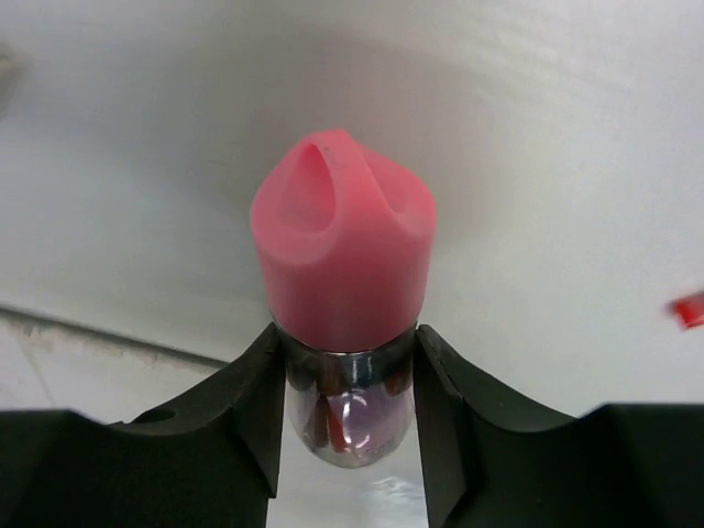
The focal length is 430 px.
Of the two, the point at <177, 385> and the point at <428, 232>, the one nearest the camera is the point at <428, 232>.
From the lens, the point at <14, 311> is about 8.5 in away.
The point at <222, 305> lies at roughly 7.7 in from the camera.
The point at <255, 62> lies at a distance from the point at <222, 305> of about 4.3 in.
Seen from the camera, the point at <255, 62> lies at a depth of 4.8 in.
